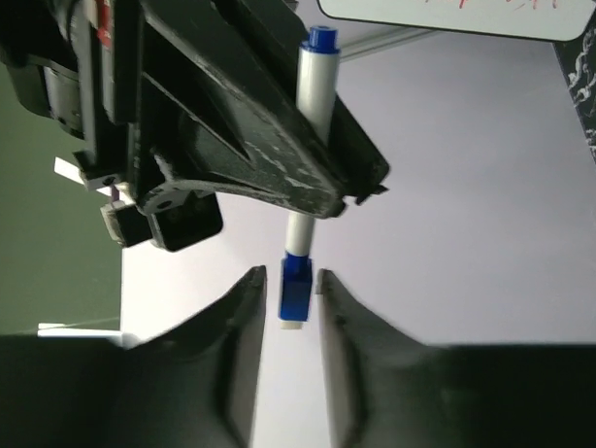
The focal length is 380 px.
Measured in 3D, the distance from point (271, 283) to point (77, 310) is 71.1 cm.
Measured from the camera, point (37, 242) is 120.9 cm away.
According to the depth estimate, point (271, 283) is 71.2 cm from the camera.
